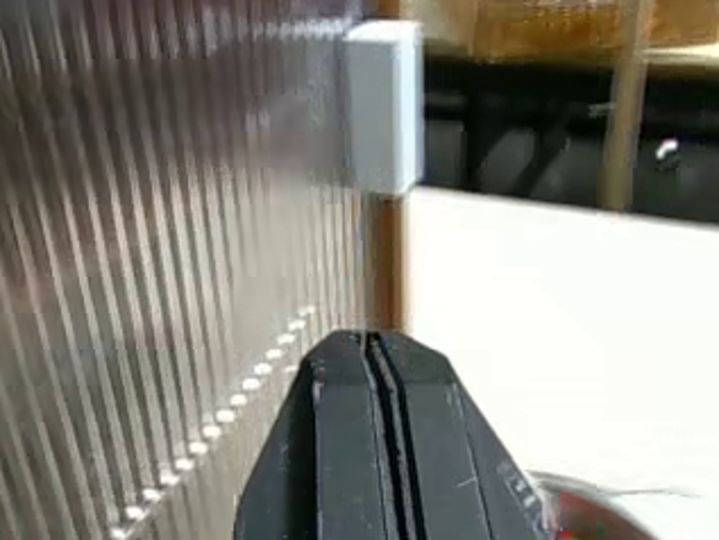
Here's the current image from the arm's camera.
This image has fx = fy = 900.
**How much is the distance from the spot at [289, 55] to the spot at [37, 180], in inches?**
approx 4.2 inches

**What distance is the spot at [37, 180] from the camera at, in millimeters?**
Roughly 185 millimeters from the viewpoint.

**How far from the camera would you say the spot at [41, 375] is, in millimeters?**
Somewhere near 192 millimeters.

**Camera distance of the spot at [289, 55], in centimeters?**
Somewhere near 26.9 centimeters.

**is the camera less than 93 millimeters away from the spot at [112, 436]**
Nope

